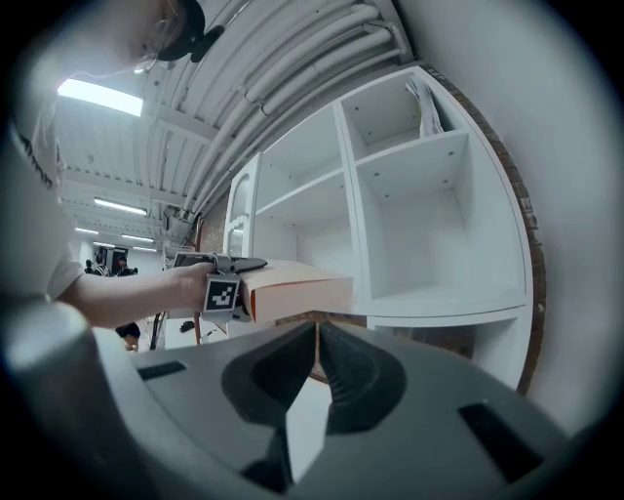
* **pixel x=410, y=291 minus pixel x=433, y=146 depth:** 94 millimeters.
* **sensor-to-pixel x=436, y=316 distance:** 185 millimeters.
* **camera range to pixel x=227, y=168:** 1440 millimeters.
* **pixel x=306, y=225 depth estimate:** 681 millimeters.
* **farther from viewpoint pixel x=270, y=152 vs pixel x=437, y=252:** Pixel x=270, y=152.
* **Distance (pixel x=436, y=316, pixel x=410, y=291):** 135 millimeters.
